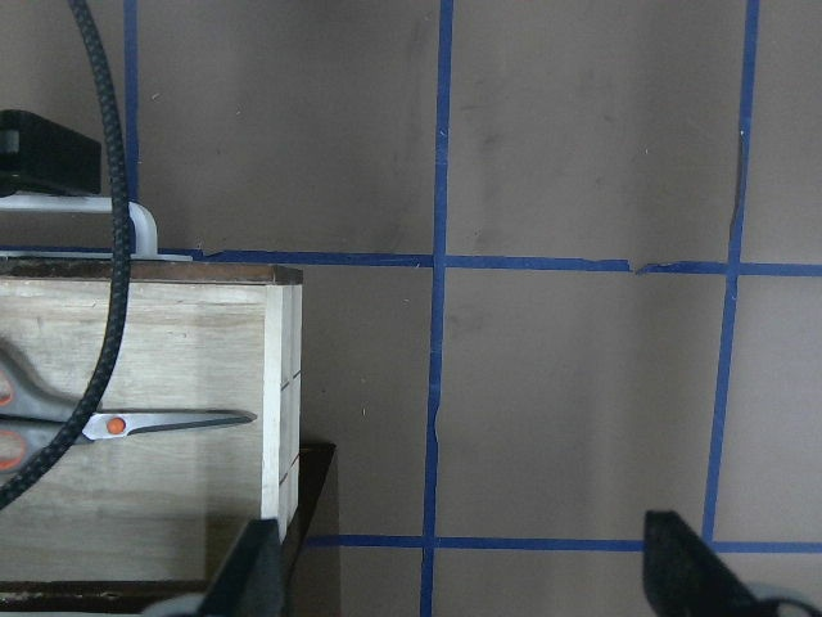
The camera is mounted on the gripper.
In this image, the depth of the scissors at (32, 414) is roughly 14 in.
In the left-right direction, the scissors at (32, 414) is displaced from the claw by 10 in to the left.
